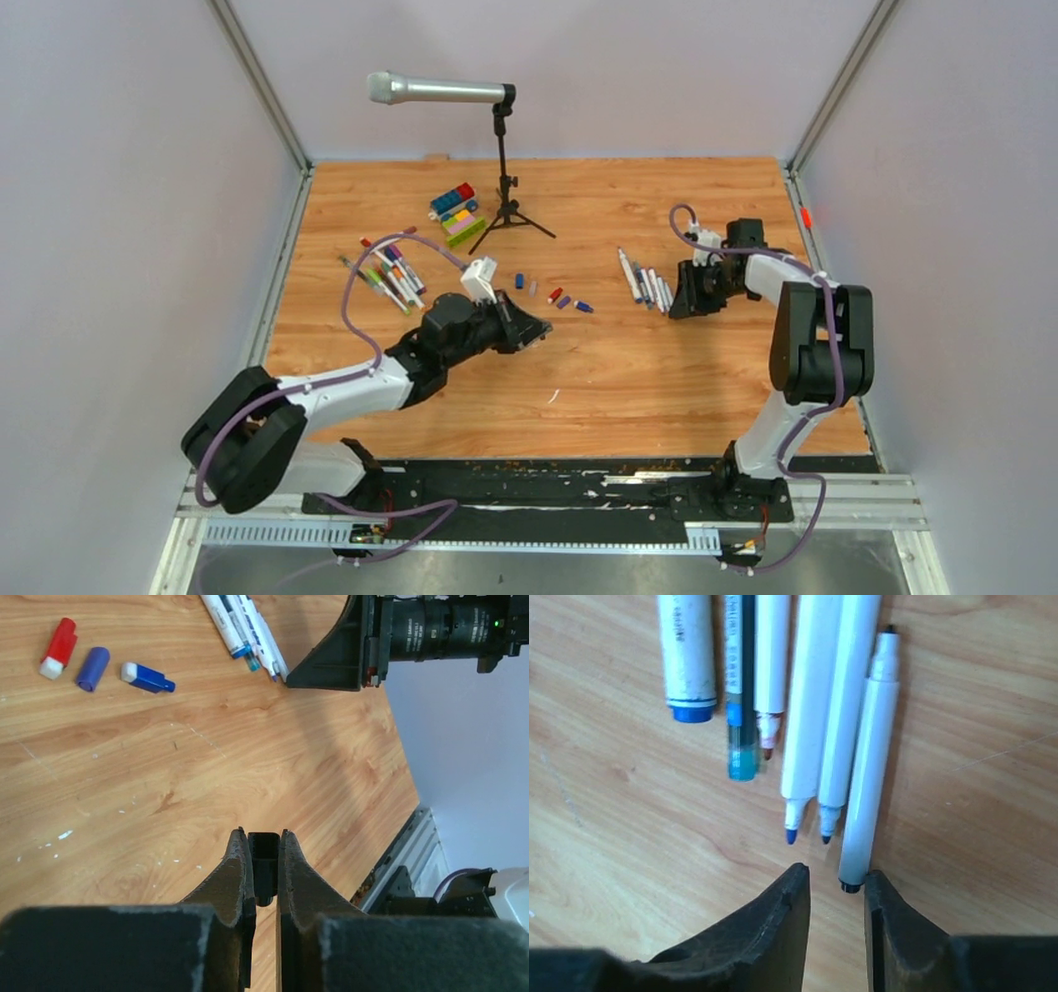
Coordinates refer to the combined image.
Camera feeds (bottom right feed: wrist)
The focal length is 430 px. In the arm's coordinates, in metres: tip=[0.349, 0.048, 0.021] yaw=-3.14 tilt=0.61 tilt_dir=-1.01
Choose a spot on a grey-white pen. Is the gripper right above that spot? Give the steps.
Grey-white pen: at (870, 765)
Spot straight below the gripper: (836, 874)
Gap right in the image ≈ 0.013 m
Gap up in the image ≈ 0.040 m
Image right, in the arm's axes = (cos(yaw), sin(yaw)) = (cos(-3.14), sin(-3.14)) = (-1.000, -0.002)
Image up, in the arm's axes = (-sin(yaw), cos(yaw)) = (0.002, -1.000)
Move = gap right · image right + gap up · image up = 0.013 · (-1.000, -0.002) + 0.040 · (0.002, -1.000) = (-0.013, -0.040) m
Target = tip + move = (0.349, 0.048) + (-0.013, -0.040) = (0.336, 0.008) m
Length of the move = √((-0.013)² + (-0.040)²) = 0.042 m
Lined up (within 0.02 m)? 0.042 ≥ 0.02, so no
